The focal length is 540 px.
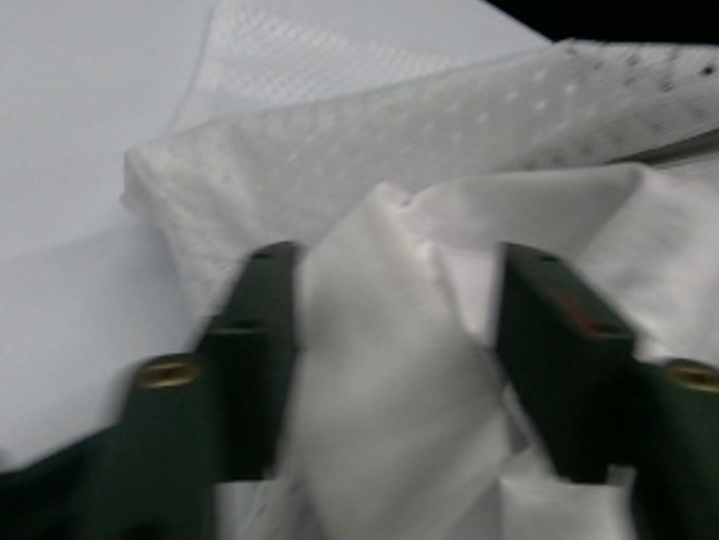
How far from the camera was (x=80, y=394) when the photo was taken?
135 millimetres

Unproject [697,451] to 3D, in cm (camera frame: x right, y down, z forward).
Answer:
(3.6, 1.9, 5.8)

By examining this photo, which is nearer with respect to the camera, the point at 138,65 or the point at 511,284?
the point at 511,284

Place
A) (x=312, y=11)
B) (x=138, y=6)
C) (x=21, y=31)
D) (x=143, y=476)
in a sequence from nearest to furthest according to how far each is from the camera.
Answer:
1. (x=143, y=476)
2. (x=21, y=31)
3. (x=138, y=6)
4. (x=312, y=11)

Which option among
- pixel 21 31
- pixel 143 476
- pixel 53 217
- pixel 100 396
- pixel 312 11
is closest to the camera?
pixel 143 476

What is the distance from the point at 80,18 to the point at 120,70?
4.9 cm

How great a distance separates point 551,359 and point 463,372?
0.087ft

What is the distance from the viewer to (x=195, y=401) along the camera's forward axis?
6.5cm

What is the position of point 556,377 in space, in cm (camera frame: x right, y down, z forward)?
(3.0, 1.6, 8.2)

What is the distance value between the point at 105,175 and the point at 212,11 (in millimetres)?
151

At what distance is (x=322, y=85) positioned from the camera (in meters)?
0.270

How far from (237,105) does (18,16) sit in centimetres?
11.3

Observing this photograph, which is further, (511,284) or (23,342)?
(23,342)

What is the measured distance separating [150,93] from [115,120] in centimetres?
2.6

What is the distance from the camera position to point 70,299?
152mm

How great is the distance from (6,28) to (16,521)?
0.254 metres

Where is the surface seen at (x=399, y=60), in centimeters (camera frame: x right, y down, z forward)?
(2.3, -12.2, 31.3)

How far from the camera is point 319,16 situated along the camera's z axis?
1.063 feet

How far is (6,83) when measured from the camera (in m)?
0.209

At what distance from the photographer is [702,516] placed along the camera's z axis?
0.173ft

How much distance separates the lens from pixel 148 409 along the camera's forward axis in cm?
6.3

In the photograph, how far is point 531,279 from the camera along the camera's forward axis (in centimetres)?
9.0

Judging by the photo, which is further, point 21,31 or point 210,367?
point 21,31
